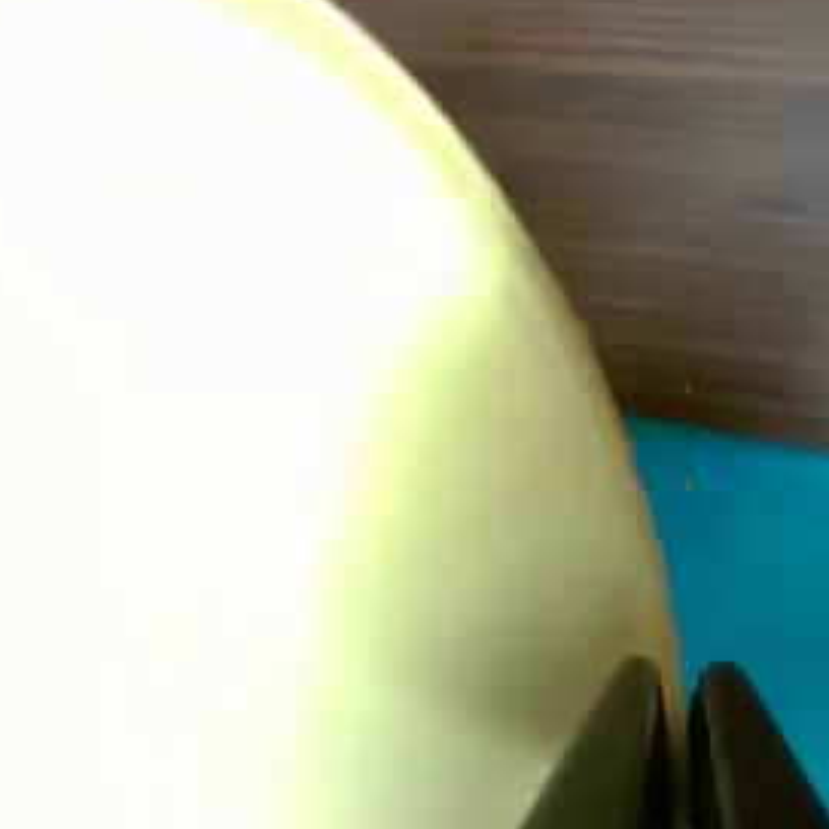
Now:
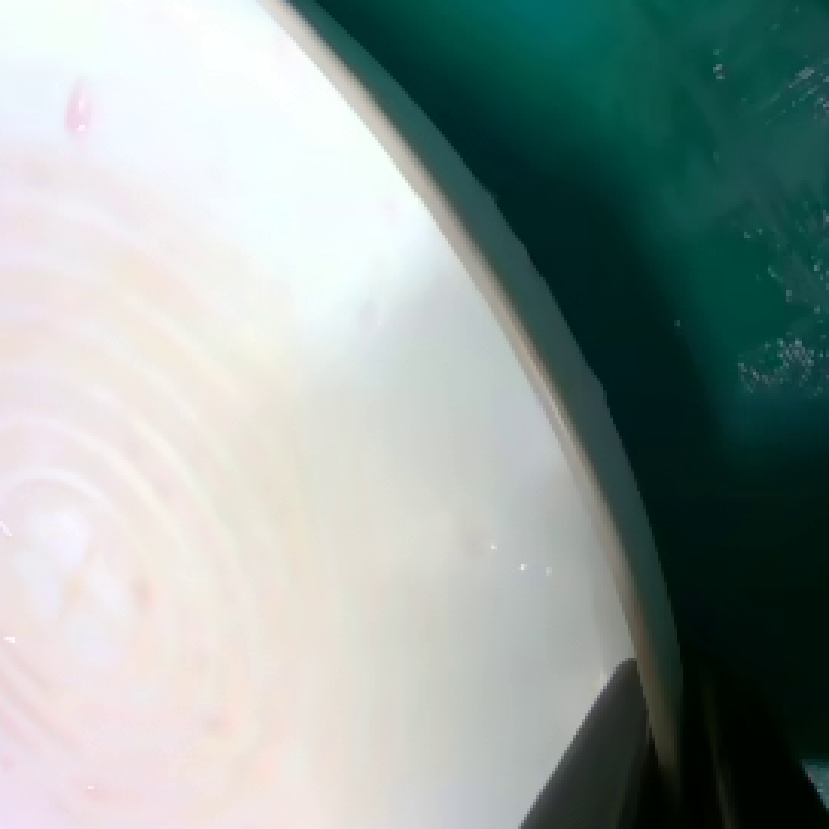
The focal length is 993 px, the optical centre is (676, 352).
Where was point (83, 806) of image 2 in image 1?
out of view
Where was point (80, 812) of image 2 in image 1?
out of view
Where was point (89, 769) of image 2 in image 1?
out of view
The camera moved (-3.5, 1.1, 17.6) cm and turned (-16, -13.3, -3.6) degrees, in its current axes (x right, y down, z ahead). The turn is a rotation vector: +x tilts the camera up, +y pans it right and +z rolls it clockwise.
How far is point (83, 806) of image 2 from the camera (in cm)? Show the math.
Match in image 1: out of view, so can't triangulate
Depth ≈ 12.9 cm
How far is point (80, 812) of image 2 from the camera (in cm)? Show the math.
Match in image 1: out of view, so can't triangulate
Depth ≈ 12.9 cm
